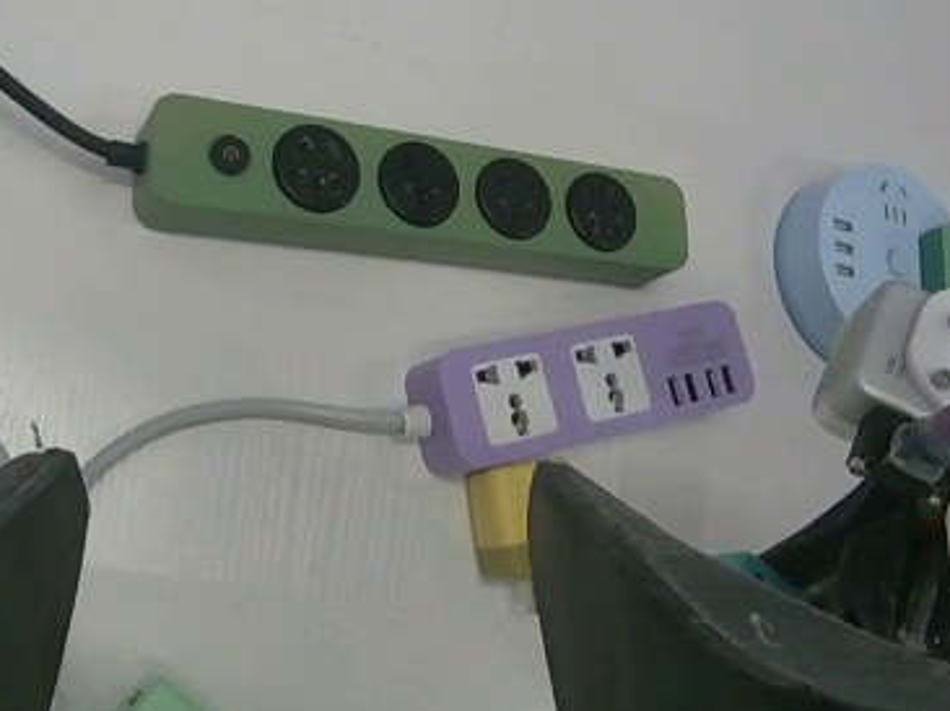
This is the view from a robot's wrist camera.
Q: If the items were numbered upward starting from the bottom of the picture, which of the round blue socket hub or the purple power strip gets the larger number?
A: The round blue socket hub
Q: Suppose someone at the camera is told the purple power strip is rightward of the round blue socket hub. Were they told the truth?
A: No
Q: If the round blue socket hub slides left in the image, does the sideways gap between it and the purple power strip get smaller?
A: Yes
